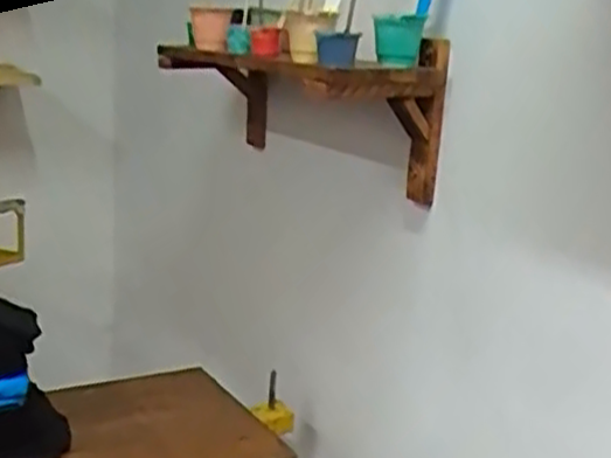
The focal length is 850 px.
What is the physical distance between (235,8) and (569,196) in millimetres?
766

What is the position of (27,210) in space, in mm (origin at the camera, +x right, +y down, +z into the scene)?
(-770, -50, 2389)

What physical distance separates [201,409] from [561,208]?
0.739 meters

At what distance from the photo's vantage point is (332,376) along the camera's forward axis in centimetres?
175.0

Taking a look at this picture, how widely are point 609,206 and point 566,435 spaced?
304mm

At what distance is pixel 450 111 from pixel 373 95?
0.133 meters

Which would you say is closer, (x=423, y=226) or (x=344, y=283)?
(x=423, y=226)

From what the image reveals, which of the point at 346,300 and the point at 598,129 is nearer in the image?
the point at 598,129

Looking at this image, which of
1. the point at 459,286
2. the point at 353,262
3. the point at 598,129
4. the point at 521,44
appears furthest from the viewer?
the point at 353,262

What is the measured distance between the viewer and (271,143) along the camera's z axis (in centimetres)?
191.5

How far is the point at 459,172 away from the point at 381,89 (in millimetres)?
192

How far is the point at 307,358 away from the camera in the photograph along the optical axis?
172.7 centimetres

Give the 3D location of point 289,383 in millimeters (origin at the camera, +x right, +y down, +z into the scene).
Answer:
(-33, 317, 1736)

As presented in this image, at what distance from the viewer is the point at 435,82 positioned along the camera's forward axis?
1323 millimetres

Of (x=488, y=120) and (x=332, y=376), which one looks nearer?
(x=488, y=120)

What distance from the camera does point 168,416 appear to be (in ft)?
4.967

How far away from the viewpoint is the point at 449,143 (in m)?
1.332

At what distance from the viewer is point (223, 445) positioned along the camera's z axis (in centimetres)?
148.0

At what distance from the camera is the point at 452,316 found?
145.4 centimetres

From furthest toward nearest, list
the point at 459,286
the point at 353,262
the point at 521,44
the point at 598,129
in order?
the point at 353,262, the point at 459,286, the point at 521,44, the point at 598,129

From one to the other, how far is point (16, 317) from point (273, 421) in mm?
551

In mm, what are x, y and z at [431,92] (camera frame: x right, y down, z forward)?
(199, -215, 1329)

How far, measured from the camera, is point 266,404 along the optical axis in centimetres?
162.4
